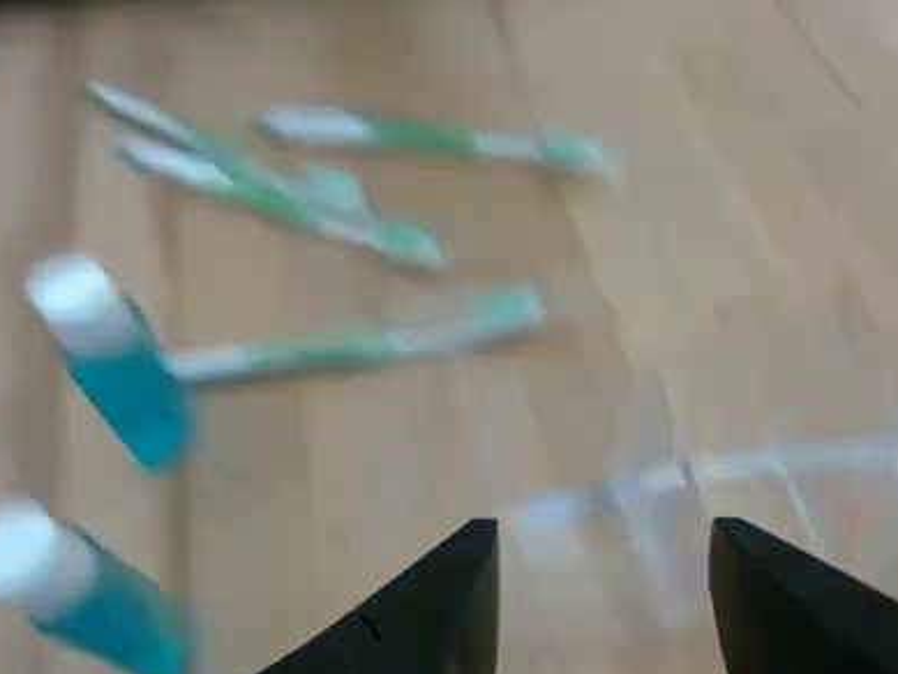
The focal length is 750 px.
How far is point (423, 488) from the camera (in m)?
0.290
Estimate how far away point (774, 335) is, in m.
0.335
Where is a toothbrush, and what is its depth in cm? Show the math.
Pixel: (305, 125)
Edge pixels: (259, 119), (613, 158)
Apparent size = sqrt((613 - 259)**2 + (158 - 119)**2) = 356 px
Real size ~ 18.7 cm
Distance = focal length * real size / apparent size = 750 * 18.7 / 356 = 39.4 cm
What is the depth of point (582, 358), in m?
0.324
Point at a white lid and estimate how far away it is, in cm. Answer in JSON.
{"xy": [28, 562], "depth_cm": 18.0}
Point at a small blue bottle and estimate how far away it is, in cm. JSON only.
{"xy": [130, 388], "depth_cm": 25.1}
